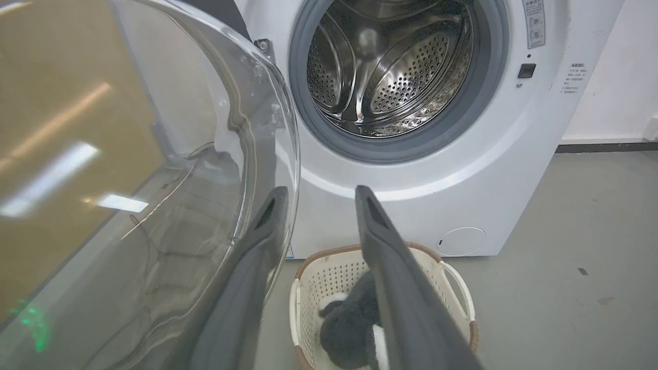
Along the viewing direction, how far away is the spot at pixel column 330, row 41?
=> Roughly 27.7 inches
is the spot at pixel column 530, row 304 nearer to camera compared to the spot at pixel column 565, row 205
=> Yes
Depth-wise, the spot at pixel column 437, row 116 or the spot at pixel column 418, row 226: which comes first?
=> The spot at pixel column 437, row 116
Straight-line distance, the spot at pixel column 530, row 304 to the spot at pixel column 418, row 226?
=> Roughly 12.4 inches
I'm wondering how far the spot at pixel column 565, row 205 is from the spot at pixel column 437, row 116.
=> Roughly 27.1 inches
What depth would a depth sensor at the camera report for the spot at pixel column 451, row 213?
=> Roughly 21.3 inches
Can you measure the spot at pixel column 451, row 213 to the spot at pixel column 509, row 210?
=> Roughly 5.0 inches
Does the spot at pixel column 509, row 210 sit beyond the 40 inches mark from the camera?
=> No
